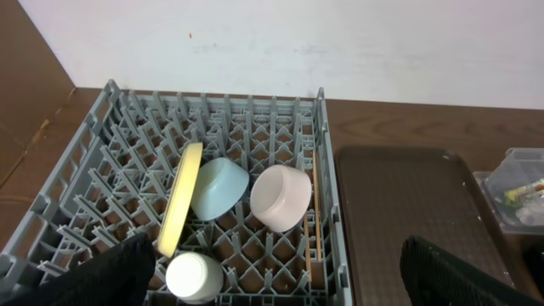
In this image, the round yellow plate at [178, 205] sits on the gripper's left.
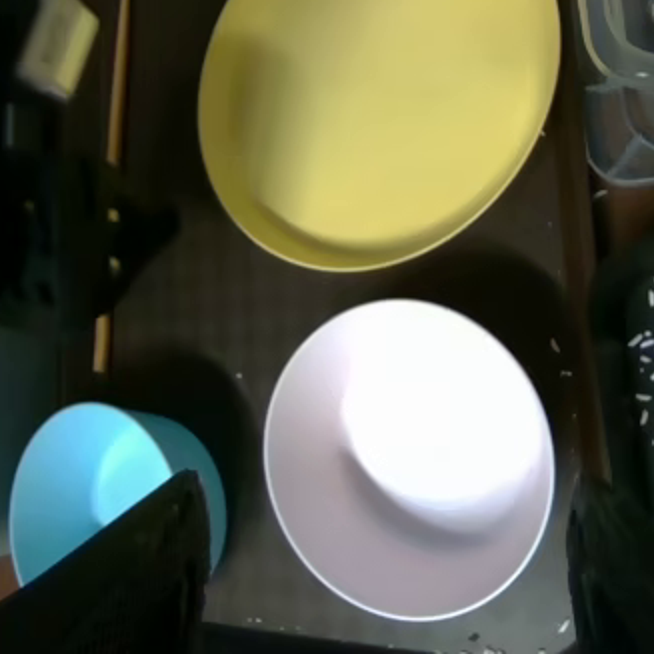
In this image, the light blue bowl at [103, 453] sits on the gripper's left.
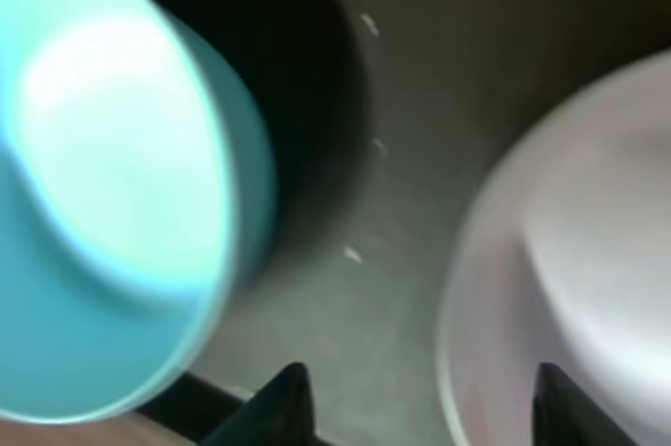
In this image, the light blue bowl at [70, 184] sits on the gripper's left.
